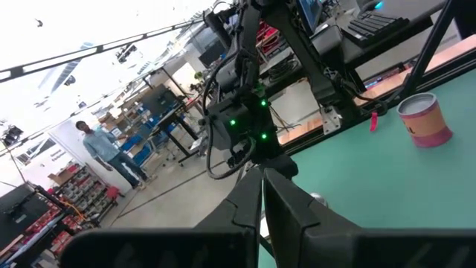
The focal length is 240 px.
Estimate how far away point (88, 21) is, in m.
3.580
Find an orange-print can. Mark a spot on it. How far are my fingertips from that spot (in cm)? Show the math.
Where the fingertips would meet: pixel (262, 178), depth ≈ 11.0 cm
Orange-print can: pixel (419, 110), depth ≈ 43.9 cm
Ahead = object depth - fingertip depth = 43.9 - 11.0 = 32.9 cm
Right of the fingertips ≈ 31.9 cm
Down from the fingertips ≈ -6.7 cm
Distance = sqrt(ahead^2 + right^2 + down^2) = sqrt(32.9^2 + 31.9^2 + (-6.7)^2) = 46.3 cm
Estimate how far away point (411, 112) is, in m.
0.449
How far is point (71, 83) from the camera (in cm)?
467.6
